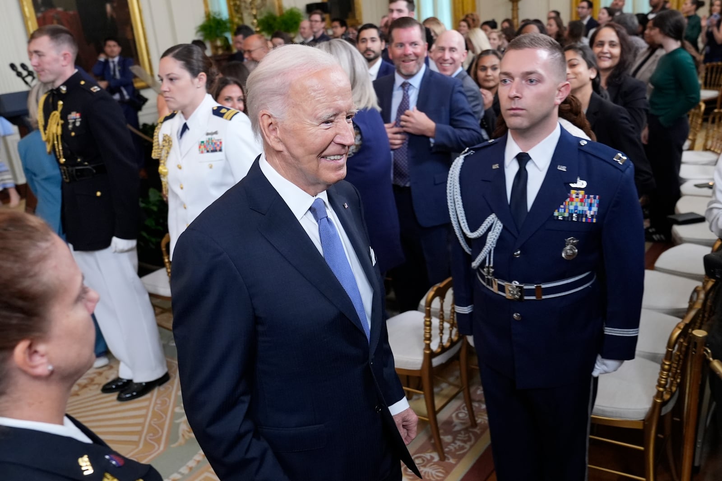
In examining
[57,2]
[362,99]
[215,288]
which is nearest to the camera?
[215,288]

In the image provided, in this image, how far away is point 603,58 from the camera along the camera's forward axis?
12.8 ft

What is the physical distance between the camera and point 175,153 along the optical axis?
2682 mm

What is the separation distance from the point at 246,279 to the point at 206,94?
173cm

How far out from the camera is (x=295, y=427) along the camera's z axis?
1.29m

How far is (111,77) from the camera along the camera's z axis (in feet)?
25.1

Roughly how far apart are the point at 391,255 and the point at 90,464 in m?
2.25

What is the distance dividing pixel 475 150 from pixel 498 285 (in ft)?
1.51

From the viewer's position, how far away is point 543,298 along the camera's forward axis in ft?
5.87

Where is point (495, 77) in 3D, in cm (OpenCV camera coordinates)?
(93, -113, 419)

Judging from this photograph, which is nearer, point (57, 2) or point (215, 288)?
point (215, 288)

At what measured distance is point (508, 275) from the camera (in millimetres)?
1826

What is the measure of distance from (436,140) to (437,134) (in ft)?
0.10

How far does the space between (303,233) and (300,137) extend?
201mm

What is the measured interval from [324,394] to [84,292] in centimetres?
56

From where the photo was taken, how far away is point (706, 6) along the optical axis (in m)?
11.7

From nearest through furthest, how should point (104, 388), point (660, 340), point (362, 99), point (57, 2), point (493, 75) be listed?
point (660, 340)
point (362, 99)
point (104, 388)
point (493, 75)
point (57, 2)

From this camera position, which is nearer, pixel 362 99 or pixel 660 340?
pixel 660 340

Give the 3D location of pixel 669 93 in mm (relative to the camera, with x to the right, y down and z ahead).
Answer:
(2266, -1079, 4438)

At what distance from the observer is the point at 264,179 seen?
131cm

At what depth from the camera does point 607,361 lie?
6.12ft

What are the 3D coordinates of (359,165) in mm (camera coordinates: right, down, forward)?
(-8, -359, 2883)
